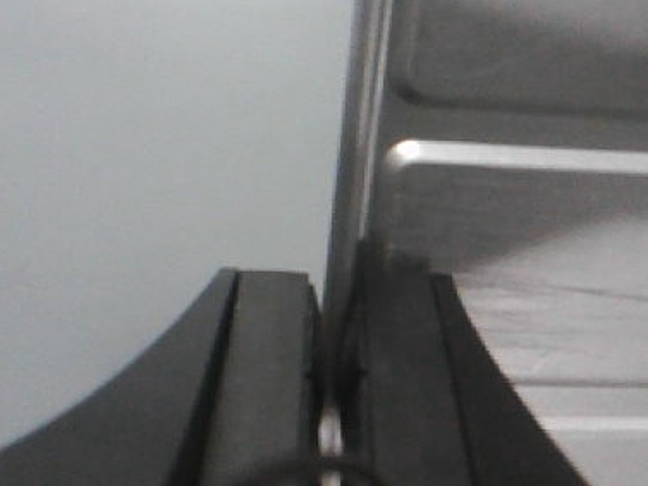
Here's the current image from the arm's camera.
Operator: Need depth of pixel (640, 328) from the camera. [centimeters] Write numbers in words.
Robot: fourteen centimetres
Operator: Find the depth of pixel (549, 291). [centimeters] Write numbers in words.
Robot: fourteen centimetres
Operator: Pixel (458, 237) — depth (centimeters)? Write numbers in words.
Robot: thirteen centimetres
